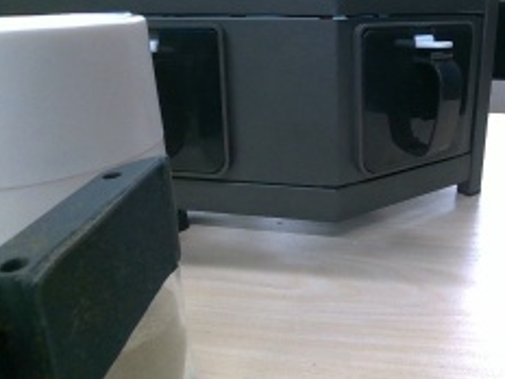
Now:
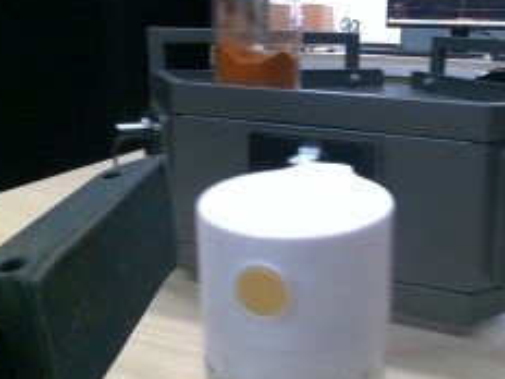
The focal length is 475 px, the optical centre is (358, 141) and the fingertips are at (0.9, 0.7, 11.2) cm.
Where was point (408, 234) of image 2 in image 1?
[262, 128]
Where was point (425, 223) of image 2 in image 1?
[278, 113]
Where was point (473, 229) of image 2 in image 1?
[332, 116]
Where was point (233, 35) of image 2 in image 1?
out of view
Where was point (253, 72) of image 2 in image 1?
out of view
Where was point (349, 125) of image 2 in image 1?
[189, 10]
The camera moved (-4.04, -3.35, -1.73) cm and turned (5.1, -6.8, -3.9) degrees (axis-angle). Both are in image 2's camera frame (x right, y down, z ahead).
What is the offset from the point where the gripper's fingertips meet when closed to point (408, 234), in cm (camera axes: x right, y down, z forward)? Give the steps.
Match in image 1: (262, 128)
Lens distortion: small
Without the rotation = (262, 128) rotated by (-5.1, 6.8, 3.9) degrees = (319, 166)
Shift in x = 319 - 408 = -89 px
Pixels from centre = 319 - 358 = -39 px
Depth = (focal length * move right - pixels from centre * move ahead) / shift = (475 * (-4.04) - (-39) * (-1.73)) / (-89) = (-1919 - 67.47) / (-89) = -1986.47 / (-89) = 22.3 cm
Right of the camera = (x - centre x) * depth / focal length = (408 - 358) * 22.3 / 475 = 2.3 cm
Down from the camera = (y - centre y) * depth / focal length = (234 - 141) * 22.3 / 475 = 4.4 cm
Offset = (right, down, depth) - fingertips = (2.3, 4.4, 22.3) - (0.9, 0.7, 11.2) = (1.4, 3.7, 11.1) cm
Between the fingers? no
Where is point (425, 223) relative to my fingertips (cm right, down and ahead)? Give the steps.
Match in image 1: (278, 113)
Lens distortion: small
Without the rotation = (278, 113) rotated by (-5.1, 6.8, 3.9) degrees = (336, 152)
Shift in x = 336 - 425 = -89 px
Pixels from centre = 336 - 358 = -22 px
Depth = (focal length * move right - pixels from centre * move ahead) / shift = (475 * (-4.04) - (-22) * (-1.73)) / (-89) = (-1919 - 38.06) / (-89) = -1957.06 / (-89) = 22.0 cm
Right of the camera = (x - centre x) * depth / focal length = (425 - 358) * 22.0 / 475 = 3.1 cm
Down from the camera = (y - centre y) * depth / focal length = (223 - 141) * 22.0 / 475 = 3.8 cm
Offset = (right, down, depth) - fingertips = (3.1, 3.8, 22.0) - (0.9, 0.7, 11.2) = (2.2, 3.1, 10.8) cm
Between the fingers? no
